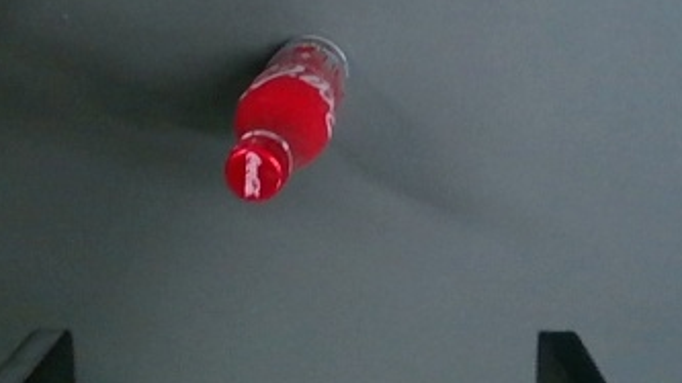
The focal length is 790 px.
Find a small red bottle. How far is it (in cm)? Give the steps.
Location: (287, 105)
Edges: (237, 106), (330, 132)
Size in pixels = √((330 − 237)² + (132 − 106)²) = 97 px
True size ≈ 5.1 cm
Depth = focal length × true size ÷ size in pixels = 790 × 5.1 ÷ 97 = 41.5 cm
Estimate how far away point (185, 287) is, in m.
0.58
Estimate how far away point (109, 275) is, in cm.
58.8
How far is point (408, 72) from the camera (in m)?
0.53
